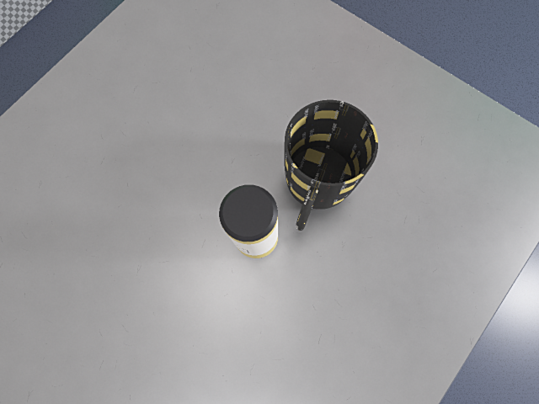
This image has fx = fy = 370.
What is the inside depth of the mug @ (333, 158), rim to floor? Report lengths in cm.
10.5
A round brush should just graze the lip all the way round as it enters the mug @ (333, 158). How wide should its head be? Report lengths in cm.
8.8
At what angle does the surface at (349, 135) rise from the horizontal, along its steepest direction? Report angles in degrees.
88
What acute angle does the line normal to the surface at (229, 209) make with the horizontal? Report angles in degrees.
90
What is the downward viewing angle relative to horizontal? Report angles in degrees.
75
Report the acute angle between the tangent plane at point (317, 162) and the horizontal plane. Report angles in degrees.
0
